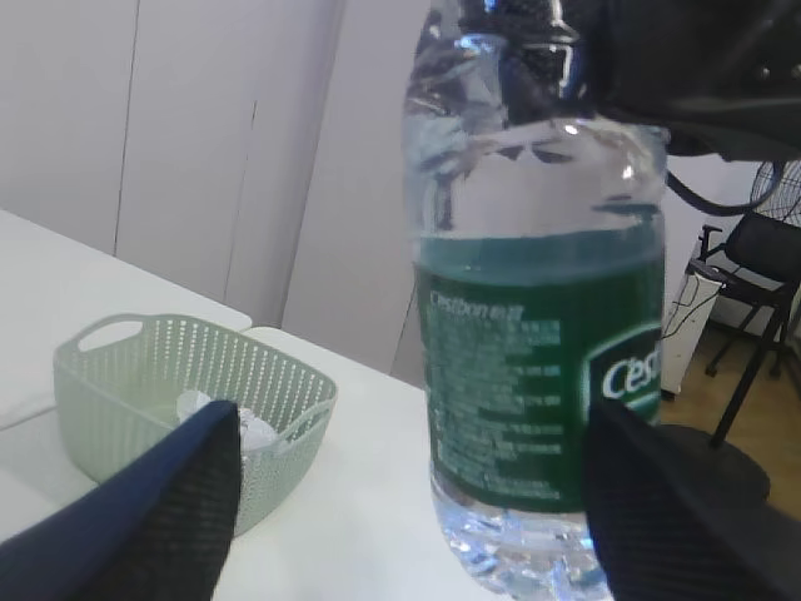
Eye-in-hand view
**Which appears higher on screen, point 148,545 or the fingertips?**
the fingertips

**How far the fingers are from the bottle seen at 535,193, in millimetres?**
55 mm

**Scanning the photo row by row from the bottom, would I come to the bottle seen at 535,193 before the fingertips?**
no

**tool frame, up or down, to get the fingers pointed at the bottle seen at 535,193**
up

